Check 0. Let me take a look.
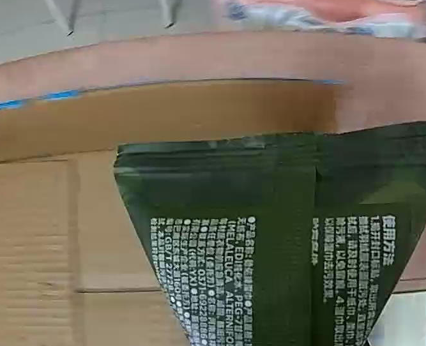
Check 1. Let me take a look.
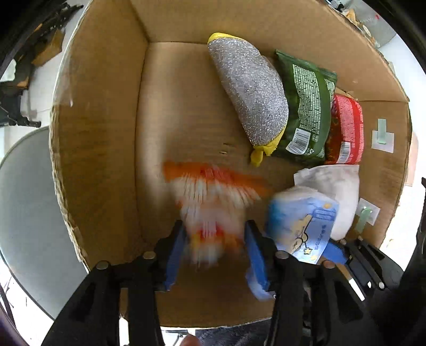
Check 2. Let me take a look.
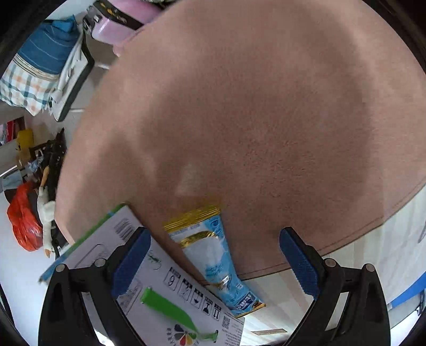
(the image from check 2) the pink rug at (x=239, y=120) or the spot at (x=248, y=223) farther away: the spot at (x=248, y=223)
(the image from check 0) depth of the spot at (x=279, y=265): 3 inches
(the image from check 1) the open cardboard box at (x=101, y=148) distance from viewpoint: 3 inches
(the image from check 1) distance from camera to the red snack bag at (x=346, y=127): 5 inches
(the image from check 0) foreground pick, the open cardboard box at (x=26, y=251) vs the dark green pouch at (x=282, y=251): the dark green pouch
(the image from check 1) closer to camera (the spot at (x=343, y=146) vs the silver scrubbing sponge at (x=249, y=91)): the silver scrubbing sponge at (x=249, y=91)
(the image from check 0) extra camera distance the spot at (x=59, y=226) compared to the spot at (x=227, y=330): 9 inches
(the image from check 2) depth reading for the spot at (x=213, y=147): 3 inches
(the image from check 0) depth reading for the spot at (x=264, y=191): 3 inches
